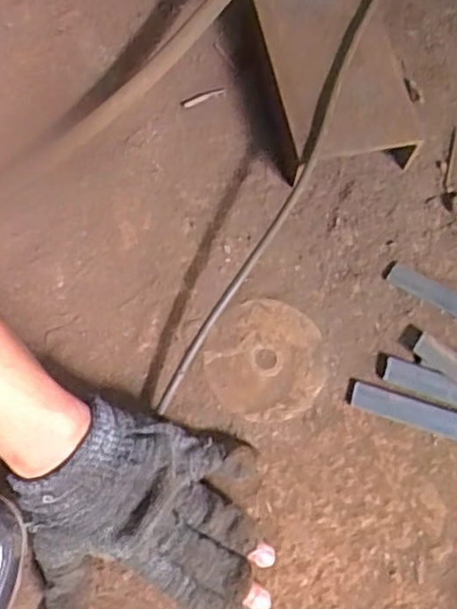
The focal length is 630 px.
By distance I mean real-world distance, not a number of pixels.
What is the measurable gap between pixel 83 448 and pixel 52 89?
0.336 metres

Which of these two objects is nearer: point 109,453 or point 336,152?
point 109,453

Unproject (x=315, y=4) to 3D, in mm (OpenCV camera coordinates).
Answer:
(76, -263, 546)

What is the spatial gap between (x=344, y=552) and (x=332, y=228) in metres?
0.244

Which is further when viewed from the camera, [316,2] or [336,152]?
[316,2]

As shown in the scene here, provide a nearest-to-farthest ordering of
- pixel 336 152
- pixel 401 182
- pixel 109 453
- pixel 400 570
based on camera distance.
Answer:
pixel 109 453
pixel 400 570
pixel 336 152
pixel 401 182

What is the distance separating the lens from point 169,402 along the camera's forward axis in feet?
1.519

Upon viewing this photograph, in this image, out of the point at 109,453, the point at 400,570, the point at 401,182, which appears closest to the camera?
the point at 109,453

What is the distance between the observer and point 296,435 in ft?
1.512

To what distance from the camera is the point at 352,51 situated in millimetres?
521

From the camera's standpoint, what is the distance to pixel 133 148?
0.535 meters

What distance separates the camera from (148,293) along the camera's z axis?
491 millimetres

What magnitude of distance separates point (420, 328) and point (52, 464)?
28.6 centimetres

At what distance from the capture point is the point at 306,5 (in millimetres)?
548

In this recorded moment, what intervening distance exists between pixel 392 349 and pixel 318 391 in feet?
0.220

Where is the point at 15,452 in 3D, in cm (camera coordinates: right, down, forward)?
(-12.4, 8.6, 37.2)

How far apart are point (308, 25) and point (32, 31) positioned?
25.0 centimetres

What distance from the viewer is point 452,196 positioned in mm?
535

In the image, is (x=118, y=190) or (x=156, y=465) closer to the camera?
(x=156, y=465)

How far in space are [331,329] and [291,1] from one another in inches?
11.68

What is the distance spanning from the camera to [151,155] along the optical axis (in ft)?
1.756

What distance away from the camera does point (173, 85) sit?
21.27 inches

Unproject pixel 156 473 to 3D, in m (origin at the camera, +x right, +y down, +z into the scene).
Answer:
(-0.045, 0.106, 0.404)
